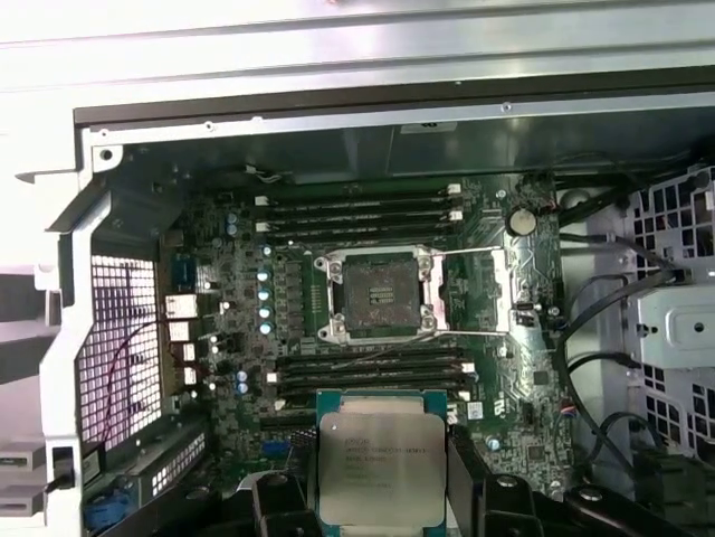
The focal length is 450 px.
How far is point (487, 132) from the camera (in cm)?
25.4
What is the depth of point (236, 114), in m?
0.20
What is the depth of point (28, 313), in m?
0.36
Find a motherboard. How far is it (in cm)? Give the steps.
Location: (418, 282)
Endpoints: (201, 343), (546, 335)
Size in pixels = sqrt((546 - 201)**2 + (343 - 335)**2) = 345 px
Physical size ~ 27.2 cm
Distance = focal length * physical size / size in pixels = 450 * 27.2 / 345 = 35.5 cm
